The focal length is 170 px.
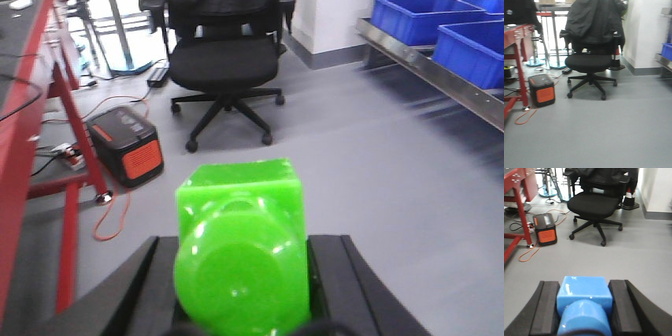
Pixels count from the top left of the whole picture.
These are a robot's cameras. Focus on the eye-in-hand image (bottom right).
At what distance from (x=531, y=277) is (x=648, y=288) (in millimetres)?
1007

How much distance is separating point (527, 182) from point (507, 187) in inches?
14.85

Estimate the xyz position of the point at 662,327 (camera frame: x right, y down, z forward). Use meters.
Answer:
(0.028, 0.029, 0.068)

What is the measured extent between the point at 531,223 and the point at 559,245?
528 mm

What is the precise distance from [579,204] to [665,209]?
1151 millimetres

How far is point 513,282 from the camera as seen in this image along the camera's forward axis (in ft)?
4.93

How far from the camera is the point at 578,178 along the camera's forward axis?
1887mm

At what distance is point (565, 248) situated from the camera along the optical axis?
1.84 meters

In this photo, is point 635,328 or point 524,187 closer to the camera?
point 635,328

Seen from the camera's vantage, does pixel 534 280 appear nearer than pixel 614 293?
No

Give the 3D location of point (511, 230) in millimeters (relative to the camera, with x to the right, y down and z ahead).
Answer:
(-926, -262, 2083)

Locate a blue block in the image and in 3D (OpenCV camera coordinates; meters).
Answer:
(583, 303), at (-0.002, 0.027, 0.092)

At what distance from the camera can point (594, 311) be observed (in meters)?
0.09

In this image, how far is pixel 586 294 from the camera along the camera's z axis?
96 millimetres

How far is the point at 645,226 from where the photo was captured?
218.3cm

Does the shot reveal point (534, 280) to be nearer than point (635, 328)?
No

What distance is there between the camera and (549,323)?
0.08 metres

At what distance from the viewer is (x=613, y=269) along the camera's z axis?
1625 mm
